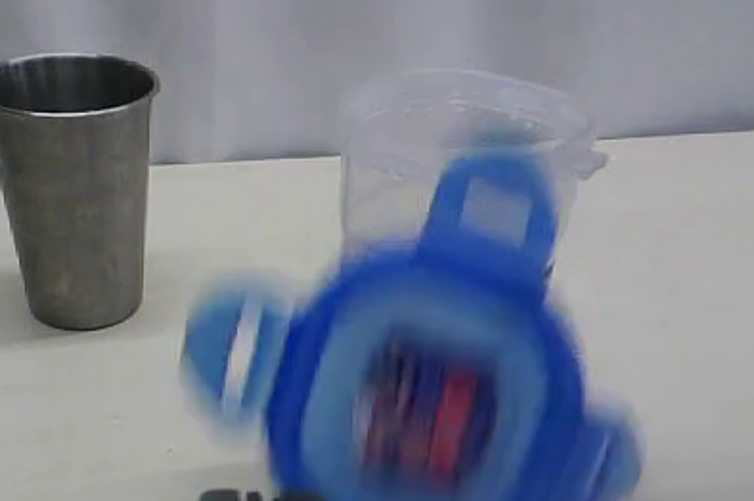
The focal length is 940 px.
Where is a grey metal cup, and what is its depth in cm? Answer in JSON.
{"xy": [69, 117], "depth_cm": 42.6}
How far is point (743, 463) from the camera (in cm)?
43.1
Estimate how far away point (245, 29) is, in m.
0.647
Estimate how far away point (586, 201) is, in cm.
66.7
